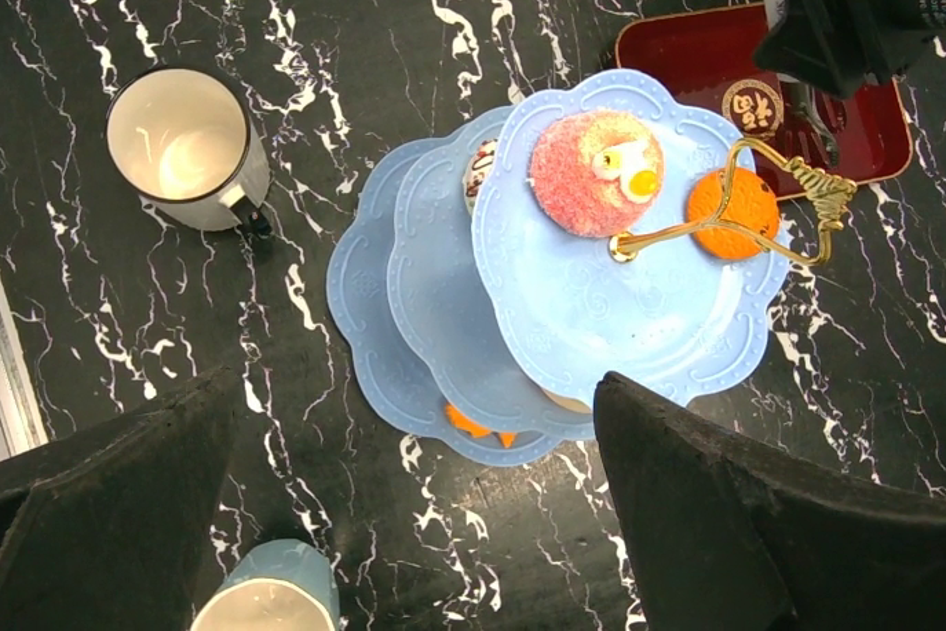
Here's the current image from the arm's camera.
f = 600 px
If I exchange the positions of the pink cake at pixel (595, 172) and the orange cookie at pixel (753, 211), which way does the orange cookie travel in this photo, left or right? left
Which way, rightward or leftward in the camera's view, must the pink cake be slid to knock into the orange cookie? rightward
